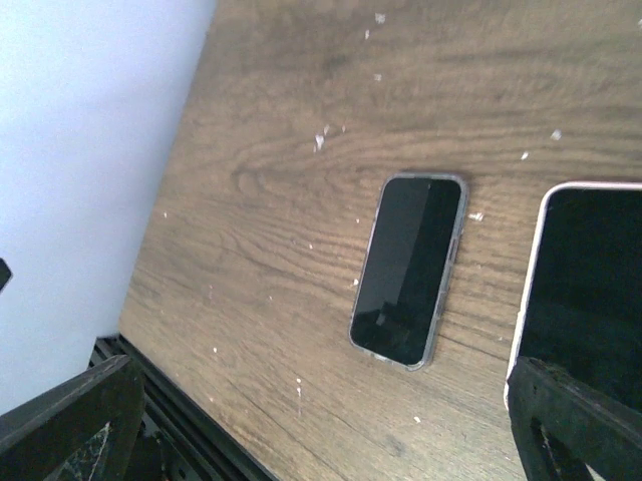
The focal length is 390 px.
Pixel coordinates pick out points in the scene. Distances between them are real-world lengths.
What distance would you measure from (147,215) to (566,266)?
0.672m

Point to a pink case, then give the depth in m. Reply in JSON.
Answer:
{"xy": [587, 292], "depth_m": 0.226}

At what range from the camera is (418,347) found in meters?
0.290

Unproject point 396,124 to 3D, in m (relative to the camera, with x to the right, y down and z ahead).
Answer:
(0.071, -0.106, 0.359)

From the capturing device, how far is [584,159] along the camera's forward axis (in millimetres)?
252

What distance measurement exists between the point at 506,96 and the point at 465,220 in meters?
0.100

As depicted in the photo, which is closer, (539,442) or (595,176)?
(539,442)

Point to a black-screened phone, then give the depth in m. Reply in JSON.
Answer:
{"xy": [409, 269], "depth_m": 0.308}

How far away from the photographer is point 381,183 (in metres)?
0.356

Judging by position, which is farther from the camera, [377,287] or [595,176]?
[377,287]

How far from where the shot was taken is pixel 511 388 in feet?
0.309

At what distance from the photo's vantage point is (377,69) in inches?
15.33

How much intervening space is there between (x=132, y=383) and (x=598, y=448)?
9.4 cm

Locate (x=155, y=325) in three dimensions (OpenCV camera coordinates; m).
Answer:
(-0.236, 0.123, 0.564)

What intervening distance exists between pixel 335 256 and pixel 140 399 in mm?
284

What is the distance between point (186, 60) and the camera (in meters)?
0.714

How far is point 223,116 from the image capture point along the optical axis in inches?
22.36

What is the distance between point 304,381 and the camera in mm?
364
